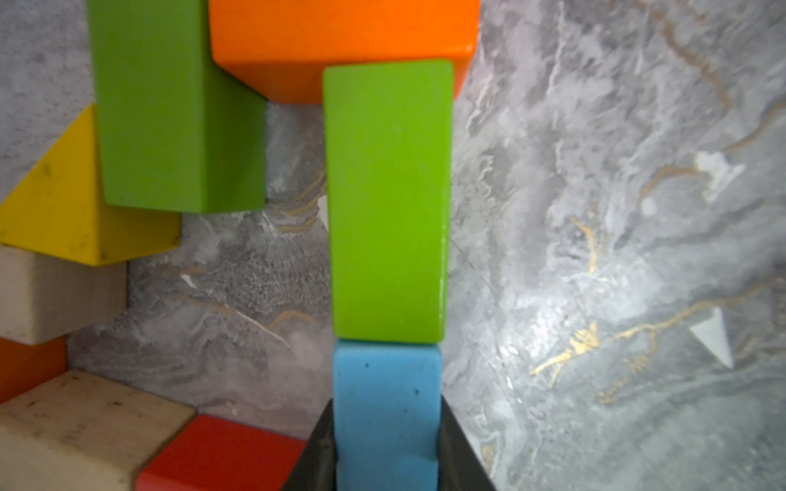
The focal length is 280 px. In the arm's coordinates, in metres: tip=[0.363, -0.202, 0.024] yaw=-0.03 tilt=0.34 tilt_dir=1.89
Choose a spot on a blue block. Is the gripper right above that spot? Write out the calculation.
Blue block: at (384, 383)
Going straight down, the gripper lands at: (386, 406)
Gap right in the picture ≈ 0.001 m
Gap up in the picture ≈ 0.022 m
Picture right, in the arm's axes = (cos(yaw), sin(yaw)) = (cos(-0.03), sin(-0.03)) = (1.000, -0.030)
Picture up, in the arm's axes = (-sin(yaw), cos(yaw)) = (0.030, 1.000)
Move = gap right × picture right + gap up × picture up = 0.001 × (1.000, -0.030) + 0.022 × (0.030, 1.000) = (0.002, 0.022) m
Target = tip + move = (0.363, -0.202) + (0.002, 0.022) = (0.365, -0.180) m
Distance to move = √(0.002² + 0.022²) = 0.022 m
Lined up (within 0.02 m)? 0.022 ≥ 0.02, so no
